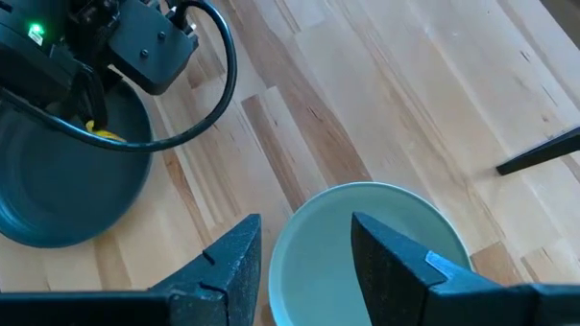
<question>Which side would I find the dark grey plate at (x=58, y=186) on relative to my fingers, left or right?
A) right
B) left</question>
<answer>B) left</answer>
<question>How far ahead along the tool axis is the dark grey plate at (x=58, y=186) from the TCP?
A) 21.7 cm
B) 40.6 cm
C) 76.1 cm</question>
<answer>A) 21.7 cm</answer>
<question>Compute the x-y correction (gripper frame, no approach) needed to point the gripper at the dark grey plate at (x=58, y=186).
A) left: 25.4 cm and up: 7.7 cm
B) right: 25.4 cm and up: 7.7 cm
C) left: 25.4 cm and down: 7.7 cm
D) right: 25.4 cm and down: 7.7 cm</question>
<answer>C) left: 25.4 cm and down: 7.7 cm</answer>
